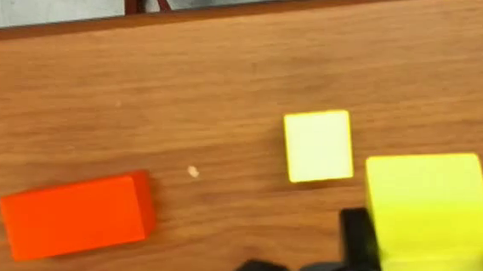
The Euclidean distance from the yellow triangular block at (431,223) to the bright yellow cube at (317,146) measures 134mm.
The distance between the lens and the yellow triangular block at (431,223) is 155mm.
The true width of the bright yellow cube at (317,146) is 31mm.
